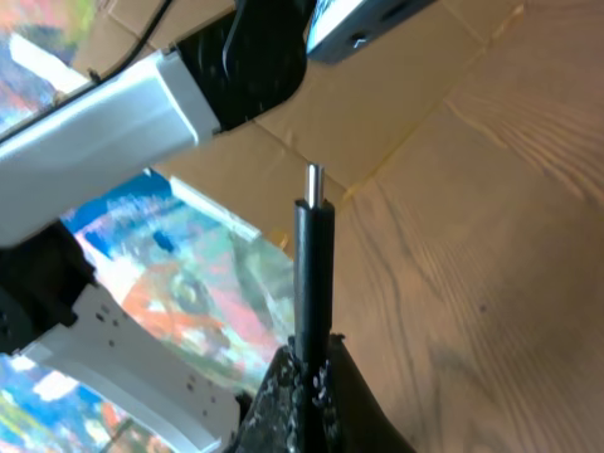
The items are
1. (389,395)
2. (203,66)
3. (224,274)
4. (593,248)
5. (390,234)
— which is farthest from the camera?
(224,274)

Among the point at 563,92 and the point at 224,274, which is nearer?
the point at 563,92

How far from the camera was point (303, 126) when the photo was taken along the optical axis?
0.84 meters

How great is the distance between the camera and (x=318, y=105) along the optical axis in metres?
0.82

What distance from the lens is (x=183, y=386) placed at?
0.37 m

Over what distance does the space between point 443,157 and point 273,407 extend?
26.17 inches

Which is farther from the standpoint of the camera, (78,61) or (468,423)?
(78,61)

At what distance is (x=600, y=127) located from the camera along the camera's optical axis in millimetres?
440

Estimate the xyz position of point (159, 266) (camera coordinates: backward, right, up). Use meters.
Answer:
(-0.987, -0.346, -0.096)

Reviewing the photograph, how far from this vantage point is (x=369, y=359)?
542 millimetres

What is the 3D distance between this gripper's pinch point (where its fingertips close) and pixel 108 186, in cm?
20.7

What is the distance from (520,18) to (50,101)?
2.922ft

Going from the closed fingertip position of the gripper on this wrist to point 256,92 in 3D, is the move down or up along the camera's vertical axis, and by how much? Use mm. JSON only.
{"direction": "up", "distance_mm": 109}

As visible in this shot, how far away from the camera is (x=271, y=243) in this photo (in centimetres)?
97.0

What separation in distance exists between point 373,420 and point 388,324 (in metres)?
0.51

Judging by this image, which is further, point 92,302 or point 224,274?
point 224,274

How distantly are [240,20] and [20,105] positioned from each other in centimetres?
79.2

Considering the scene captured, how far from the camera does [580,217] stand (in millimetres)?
399

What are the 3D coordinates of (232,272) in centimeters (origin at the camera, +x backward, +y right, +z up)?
(-100.5, -17.2, -11.3)

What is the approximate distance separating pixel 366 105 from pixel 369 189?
16.9 centimetres

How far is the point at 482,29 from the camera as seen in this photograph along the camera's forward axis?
760 mm

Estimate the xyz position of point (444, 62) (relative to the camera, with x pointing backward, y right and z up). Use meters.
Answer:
(-0.786, 0.276, 0.317)

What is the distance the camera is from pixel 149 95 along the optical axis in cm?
22.5

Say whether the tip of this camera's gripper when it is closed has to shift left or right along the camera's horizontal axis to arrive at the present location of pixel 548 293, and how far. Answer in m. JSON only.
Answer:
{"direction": "right", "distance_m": 0.232}

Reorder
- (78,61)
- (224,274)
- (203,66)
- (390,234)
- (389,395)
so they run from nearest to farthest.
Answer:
(203,66)
(389,395)
(390,234)
(78,61)
(224,274)

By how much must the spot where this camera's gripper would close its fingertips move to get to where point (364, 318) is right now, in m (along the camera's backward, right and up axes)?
(-0.507, 0.092, -0.101)

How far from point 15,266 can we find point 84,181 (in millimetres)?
88
